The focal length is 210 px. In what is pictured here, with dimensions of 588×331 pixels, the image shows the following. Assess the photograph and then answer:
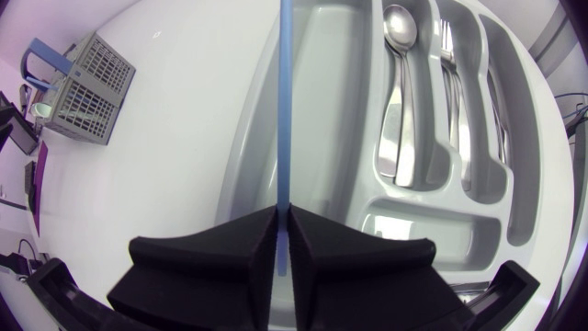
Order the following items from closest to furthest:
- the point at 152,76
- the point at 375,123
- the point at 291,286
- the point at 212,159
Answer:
the point at 375,123, the point at 291,286, the point at 212,159, the point at 152,76

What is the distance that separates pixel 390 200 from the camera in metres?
0.113

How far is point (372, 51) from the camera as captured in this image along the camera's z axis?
132 millimetres

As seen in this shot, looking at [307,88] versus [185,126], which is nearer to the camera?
[307,88]

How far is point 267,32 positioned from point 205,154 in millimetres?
163

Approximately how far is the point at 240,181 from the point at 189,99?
0.142 m

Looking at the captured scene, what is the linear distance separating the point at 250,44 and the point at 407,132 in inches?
7.80

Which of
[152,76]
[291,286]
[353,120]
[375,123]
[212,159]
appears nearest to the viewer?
[375,123]

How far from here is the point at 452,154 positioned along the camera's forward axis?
0.108 metres

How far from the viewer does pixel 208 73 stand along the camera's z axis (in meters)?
0.226

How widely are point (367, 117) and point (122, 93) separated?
1.132 ft

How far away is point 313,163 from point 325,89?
71 millimetres

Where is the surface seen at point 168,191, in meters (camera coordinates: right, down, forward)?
(-0.123, 0.039, 0.194)

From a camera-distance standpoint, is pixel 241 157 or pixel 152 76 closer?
pixel 241 157

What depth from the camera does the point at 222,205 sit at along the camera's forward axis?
0.134 metres

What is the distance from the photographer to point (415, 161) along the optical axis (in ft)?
0.494

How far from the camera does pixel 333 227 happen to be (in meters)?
0.066

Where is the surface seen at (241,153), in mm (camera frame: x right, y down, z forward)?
(-29, -1, 137)

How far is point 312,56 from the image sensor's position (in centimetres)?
20.0

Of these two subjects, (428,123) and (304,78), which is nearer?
(428,123)

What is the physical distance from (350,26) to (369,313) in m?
0.258

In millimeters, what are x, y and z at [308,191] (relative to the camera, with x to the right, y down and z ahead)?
(18, 29, 166)

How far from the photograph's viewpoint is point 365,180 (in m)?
0.116
